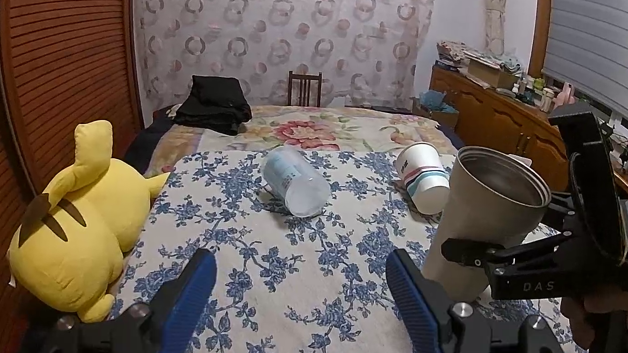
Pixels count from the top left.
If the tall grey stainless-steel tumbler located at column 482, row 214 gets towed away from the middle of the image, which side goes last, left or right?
Left
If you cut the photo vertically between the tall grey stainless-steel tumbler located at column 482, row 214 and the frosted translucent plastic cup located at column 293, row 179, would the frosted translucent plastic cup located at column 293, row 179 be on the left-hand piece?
Yes
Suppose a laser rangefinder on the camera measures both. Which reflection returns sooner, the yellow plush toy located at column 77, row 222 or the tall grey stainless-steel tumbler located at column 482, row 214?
The tall grey stainless-steel tumbler
